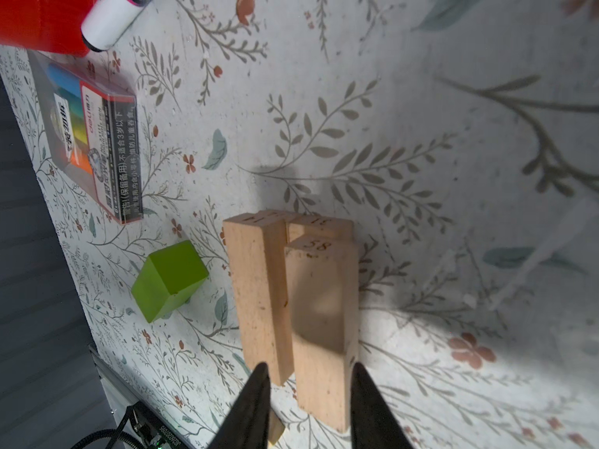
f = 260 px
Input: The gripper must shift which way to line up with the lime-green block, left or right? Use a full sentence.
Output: The lime-green block lies to the gripper's left.
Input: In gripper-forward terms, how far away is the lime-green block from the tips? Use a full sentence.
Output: The forward offset of the lime-green block from the gripper's fingertips along the gripper's pointing direction is 8.2 cm.
